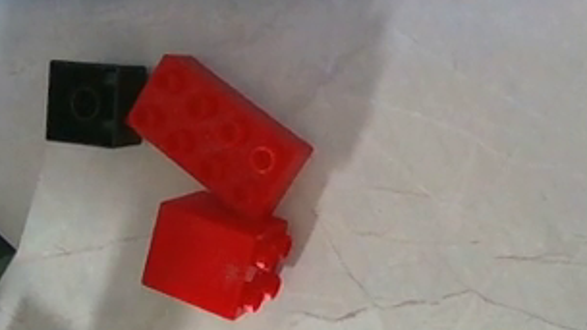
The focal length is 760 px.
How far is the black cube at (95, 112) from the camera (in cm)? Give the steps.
Real size ≈ 3.1 cm
Edges: (93, 145), (99, 64)
Size in the image = √((99 - 93)² + (145 - 64)²) = 81 px
Distance = focal length · real size / size in the image = 760 · 3.1 / 81 = 29.1 cm
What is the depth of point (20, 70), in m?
0.324
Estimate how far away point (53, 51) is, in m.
0.319
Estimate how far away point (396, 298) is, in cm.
27.7
